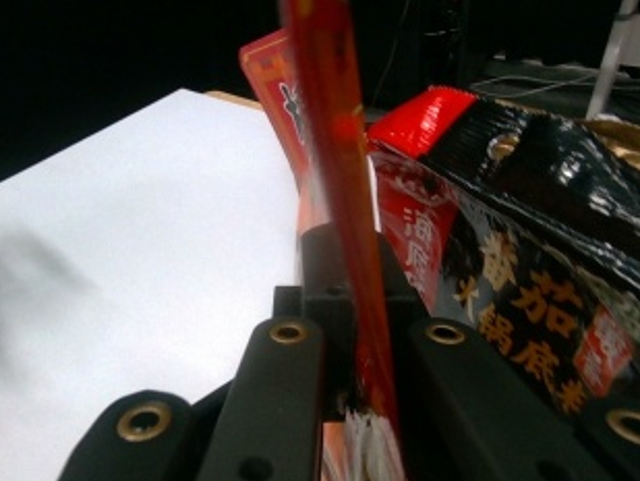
true distance the point at x=255, y=220 to the point at x=164, y=380 (centimeters)	19.0
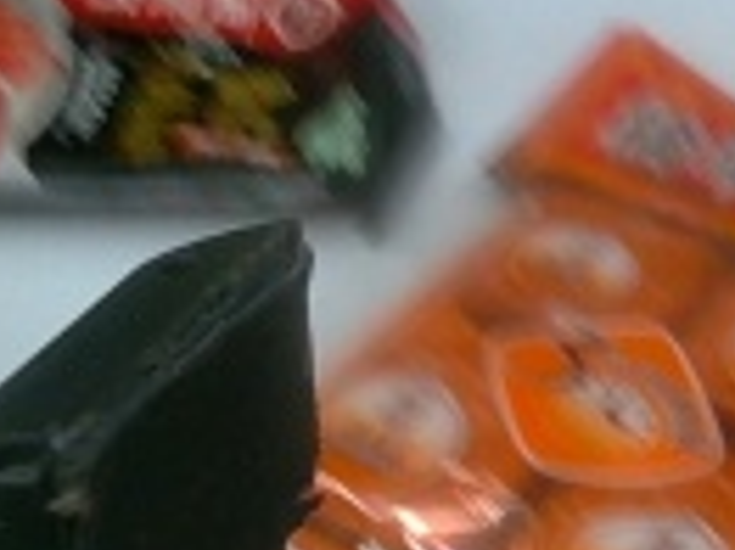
true distance the point at x=642, y=345 to the point at x=14, y=199 (centimeters)	18.3
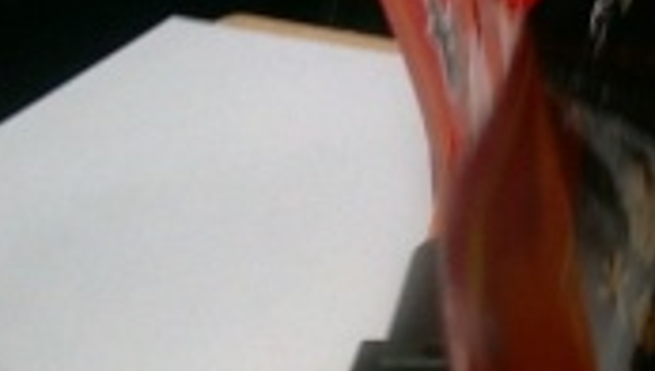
true distance the point at x=145, y=24 to the point at x=350, y=236 (centimeters)	120.0
